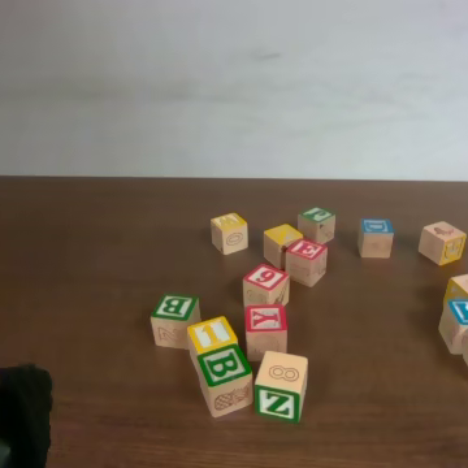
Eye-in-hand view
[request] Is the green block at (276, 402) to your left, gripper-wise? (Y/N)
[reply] N
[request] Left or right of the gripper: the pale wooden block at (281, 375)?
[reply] right
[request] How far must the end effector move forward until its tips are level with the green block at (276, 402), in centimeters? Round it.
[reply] 12 cm
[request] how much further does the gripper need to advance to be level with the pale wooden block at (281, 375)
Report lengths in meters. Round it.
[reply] 0.13 m
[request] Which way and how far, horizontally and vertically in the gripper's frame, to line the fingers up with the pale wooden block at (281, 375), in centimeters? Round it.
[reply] right: 2 cm, then down: 13 cm
